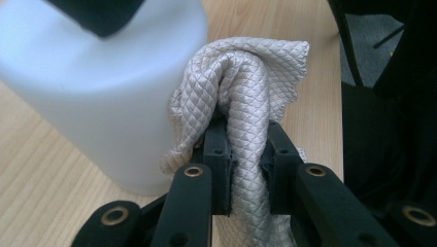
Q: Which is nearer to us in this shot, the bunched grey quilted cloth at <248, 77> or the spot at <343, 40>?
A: The bunched grey quilted cloth at <248, 77>.
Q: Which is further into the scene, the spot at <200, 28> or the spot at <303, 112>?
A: The spot at <303, 112>.
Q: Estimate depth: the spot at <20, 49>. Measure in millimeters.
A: 77 mm.
